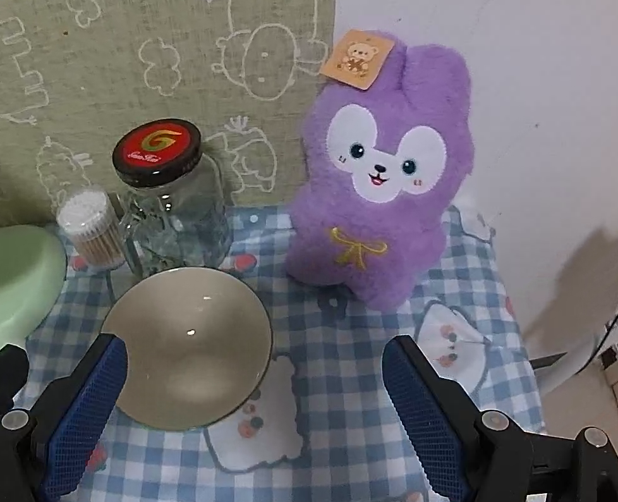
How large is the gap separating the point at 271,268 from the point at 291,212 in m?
0.064

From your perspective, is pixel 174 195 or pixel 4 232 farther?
pixel 4 232

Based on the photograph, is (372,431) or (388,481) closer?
(388,481)

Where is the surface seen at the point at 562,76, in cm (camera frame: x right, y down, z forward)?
(27.0, -17.2, 31.0)

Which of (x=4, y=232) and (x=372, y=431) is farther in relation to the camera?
(x=4, y=232)

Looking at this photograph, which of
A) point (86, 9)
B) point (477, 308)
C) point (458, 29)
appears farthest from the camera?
point (477, 308)

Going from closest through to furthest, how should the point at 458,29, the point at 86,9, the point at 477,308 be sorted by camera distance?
the point at 86,9 → the point at 458,29 → the point at 477,308

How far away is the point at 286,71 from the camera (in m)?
0.304

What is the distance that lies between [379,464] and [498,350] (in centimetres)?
14.3

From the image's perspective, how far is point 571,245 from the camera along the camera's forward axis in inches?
20.97

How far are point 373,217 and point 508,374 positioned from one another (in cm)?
18.6

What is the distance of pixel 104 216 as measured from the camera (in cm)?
32.8

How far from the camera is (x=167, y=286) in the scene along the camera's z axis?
0.287m

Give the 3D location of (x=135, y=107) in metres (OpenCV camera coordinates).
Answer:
(-0.155, -0.131, 0.311)

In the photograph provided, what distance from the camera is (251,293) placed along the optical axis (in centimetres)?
27.8

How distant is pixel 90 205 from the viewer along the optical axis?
0.330m

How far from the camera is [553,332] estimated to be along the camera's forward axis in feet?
2.657

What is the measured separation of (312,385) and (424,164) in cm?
19.1

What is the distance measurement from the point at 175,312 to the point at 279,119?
192 mm

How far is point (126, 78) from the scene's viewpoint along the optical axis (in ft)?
0.940

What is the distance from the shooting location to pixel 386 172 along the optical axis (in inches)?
10.80

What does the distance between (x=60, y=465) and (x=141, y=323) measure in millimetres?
229

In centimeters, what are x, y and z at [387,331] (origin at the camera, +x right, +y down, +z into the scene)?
(7.1, 7.1, 33.6)
